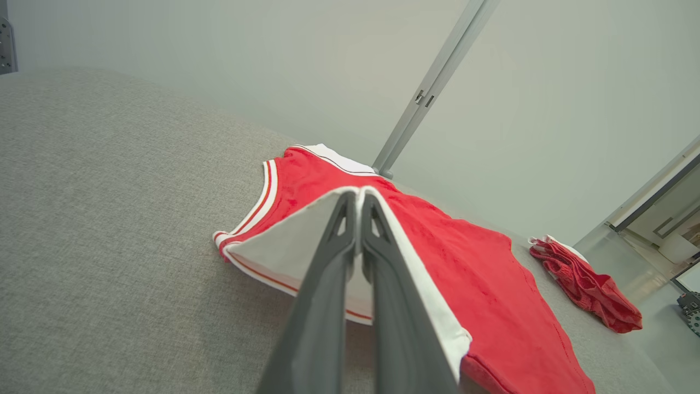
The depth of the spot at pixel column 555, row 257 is 46 centimetres.
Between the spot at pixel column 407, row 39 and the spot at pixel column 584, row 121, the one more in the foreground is the spot at pixel column 407, row 39.
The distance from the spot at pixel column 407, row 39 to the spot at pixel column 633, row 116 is 78 centimetres.
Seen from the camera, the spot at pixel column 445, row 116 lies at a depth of 75 centimetres.
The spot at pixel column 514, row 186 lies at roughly 91 centimetres from the camera.
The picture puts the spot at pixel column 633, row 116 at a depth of 79 centimetres.
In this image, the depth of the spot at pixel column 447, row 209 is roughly 50 centimetres.
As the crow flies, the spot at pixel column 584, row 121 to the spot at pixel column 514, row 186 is 28 centimetres.
